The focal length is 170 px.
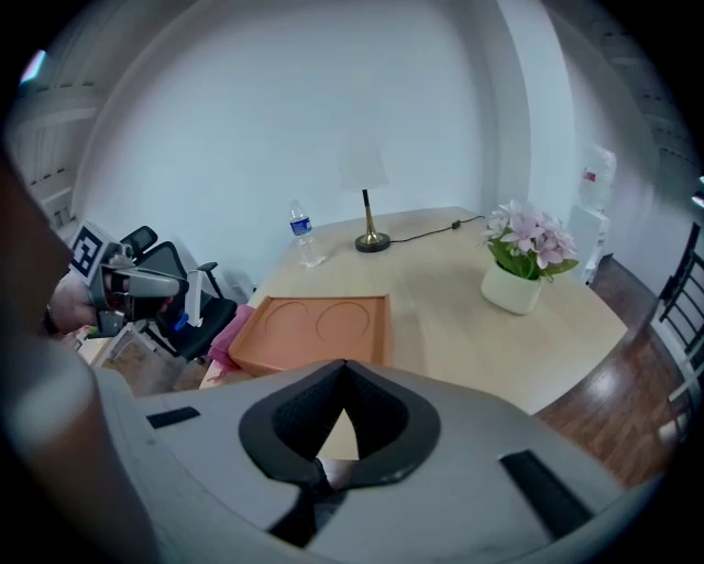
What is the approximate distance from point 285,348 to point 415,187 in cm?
99.9

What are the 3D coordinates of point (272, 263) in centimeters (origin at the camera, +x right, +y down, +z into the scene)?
(-55.9, -11.3, 114.0)

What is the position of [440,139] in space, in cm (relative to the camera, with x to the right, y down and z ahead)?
(50.5, -77.2, 68.2)

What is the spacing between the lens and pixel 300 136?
709 mm

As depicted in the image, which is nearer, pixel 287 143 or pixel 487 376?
pixel 487 376

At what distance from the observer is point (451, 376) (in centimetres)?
20.4

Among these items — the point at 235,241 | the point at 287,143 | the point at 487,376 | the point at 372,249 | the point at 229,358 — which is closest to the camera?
the point at 487,376

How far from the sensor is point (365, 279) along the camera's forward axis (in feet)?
1.465

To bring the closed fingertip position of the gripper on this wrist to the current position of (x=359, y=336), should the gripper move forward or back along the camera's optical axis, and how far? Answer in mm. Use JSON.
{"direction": "forward", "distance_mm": 111}

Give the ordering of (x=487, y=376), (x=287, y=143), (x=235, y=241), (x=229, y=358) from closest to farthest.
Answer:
(x=487, y=376), (x=229, y=358), (x=287, y=143), (x=235, y=241)

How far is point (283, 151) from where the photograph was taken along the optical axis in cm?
75.1

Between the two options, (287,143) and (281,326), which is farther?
(287,143)

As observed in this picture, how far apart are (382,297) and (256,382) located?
22.6 centimetres

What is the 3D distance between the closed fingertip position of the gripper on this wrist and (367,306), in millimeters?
157

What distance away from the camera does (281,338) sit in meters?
0.240

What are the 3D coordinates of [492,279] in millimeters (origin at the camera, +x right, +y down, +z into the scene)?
(296, 0, 280)

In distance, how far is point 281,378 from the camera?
0.075m

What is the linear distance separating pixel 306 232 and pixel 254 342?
35.1 cm

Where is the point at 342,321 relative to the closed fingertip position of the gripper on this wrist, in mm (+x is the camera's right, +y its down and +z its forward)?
(-3, 11, 141)

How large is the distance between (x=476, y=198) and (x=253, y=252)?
1.557 meters

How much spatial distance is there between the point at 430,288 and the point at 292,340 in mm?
316

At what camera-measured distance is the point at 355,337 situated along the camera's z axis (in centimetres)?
21.7

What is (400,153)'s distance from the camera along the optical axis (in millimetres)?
748

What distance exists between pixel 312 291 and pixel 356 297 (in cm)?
19.9

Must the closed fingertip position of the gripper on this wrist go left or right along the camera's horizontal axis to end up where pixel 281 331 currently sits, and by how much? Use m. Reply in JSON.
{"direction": "left", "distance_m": 0.104}

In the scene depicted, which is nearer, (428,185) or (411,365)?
(411,365)

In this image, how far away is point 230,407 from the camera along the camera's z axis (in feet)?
0.141
